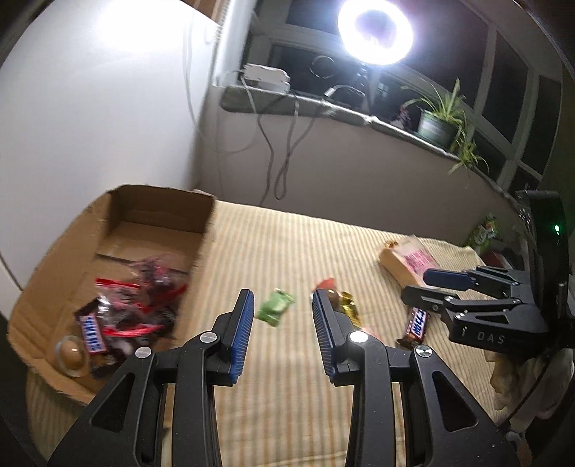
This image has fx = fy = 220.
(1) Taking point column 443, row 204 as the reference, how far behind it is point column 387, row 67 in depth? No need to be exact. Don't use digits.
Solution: Twenty-five centimetres
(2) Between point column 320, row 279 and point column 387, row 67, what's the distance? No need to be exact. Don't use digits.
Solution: One hundred forty-one centimetres
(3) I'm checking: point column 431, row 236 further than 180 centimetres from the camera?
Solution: No
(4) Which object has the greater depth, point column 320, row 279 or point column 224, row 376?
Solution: Point column 320, row 279
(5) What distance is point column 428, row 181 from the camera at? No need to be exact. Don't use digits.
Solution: Sixty-three centimetres
